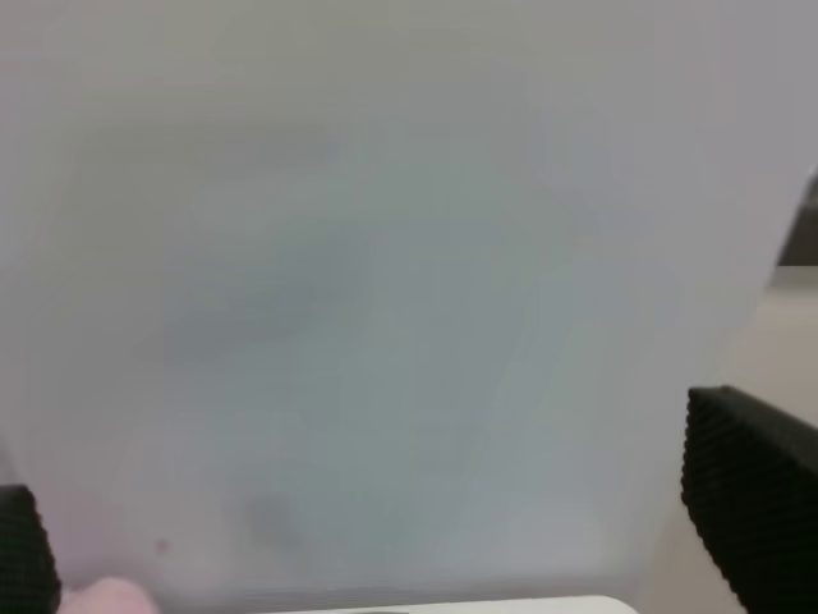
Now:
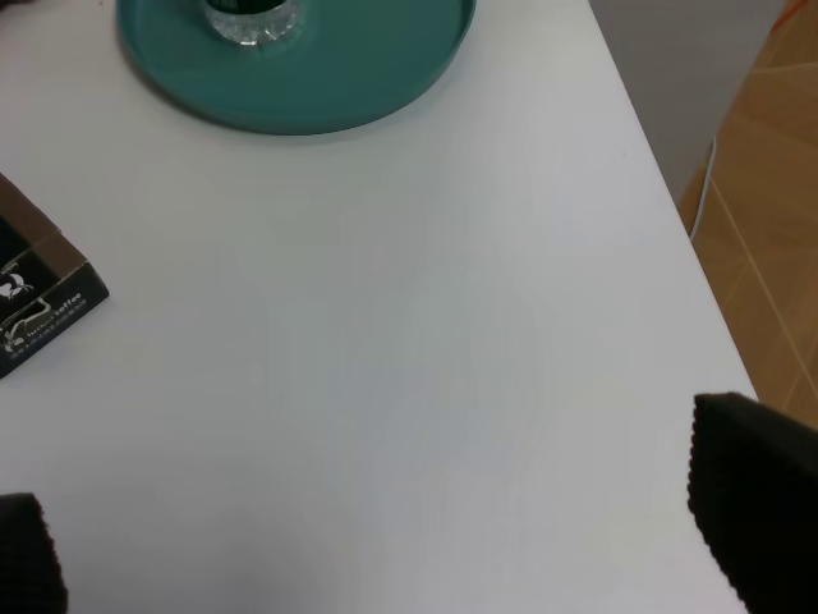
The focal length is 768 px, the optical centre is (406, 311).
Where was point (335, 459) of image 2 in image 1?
out of view
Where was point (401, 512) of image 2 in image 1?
out of view
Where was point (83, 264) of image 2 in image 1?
out of view
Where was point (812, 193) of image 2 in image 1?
out of view
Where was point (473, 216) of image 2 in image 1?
out of view
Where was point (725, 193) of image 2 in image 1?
out of view
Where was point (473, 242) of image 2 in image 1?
out of view
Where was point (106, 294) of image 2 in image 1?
out of view
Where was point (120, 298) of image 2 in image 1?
out of view
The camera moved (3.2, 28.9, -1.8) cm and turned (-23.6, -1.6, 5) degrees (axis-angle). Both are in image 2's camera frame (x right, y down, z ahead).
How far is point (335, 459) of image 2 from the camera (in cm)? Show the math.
Same point in image 1: out of view, so can't triangulate
Depth by eye ≈ 31.0 cm
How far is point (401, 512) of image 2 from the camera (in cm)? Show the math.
Same point in image 1: out of view, so can't triangulate
Depth by eye ≈ 30.0 cm
